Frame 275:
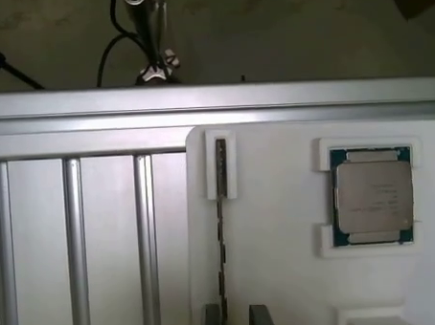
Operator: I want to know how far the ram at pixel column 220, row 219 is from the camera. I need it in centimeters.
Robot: It's roughly 19.6 centimetres from the lens.
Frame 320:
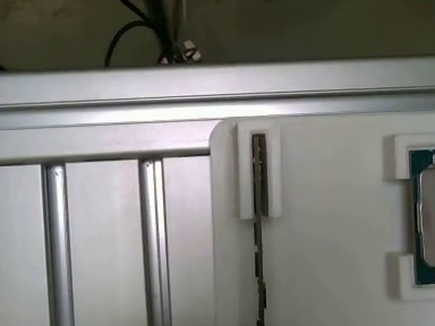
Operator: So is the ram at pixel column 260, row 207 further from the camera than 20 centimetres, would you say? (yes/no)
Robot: No.
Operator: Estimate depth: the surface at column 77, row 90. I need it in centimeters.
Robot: Depth: 18.6 centimetres.
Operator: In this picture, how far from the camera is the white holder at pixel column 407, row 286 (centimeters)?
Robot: Depth: 16.8 centimetres.
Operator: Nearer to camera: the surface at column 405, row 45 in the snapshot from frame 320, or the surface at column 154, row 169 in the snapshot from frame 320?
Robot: The surface at column 154, row 169 in the snapshot from frame 320, by the look of it.
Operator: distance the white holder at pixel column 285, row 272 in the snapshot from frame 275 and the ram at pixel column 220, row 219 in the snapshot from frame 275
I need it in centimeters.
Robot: Roughly 5.0 centimetres in a straight line.
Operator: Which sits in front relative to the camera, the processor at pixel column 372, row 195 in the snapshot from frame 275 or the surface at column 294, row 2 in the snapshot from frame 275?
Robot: The processor at pixel column 372, row 195 in the snapshot from frame 275 is closer to the camera.
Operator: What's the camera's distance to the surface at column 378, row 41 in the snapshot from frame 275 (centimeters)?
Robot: The camera is 112.9 centimetres from the surface at column 378, row 41 in the snapshot from frame 275.
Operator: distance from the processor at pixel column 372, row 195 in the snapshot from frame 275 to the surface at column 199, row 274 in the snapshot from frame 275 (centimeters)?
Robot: Estimated: 10.3 centimetres.
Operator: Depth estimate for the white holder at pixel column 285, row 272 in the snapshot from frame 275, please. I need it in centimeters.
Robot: Estimated at 21.0 centimetres.
